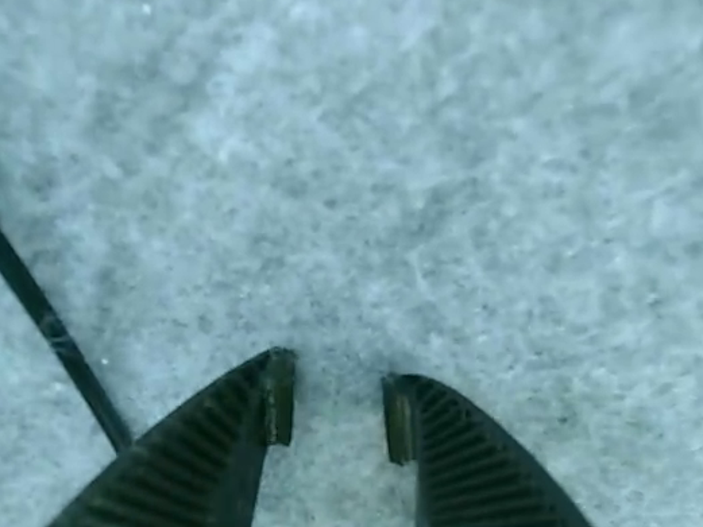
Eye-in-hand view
Input: Which is the far one, point column 583, row 524 or point column 258, row 119?
Output: Point column 258, row 119
Input: Which is the far one, point column 466, row 430 or point column 88, row 146?
Output: Point column 88, row 146
Input: Which is the far one, point column 81, row 271 or point column 149, row 444?
Output: Point column 81, row 271
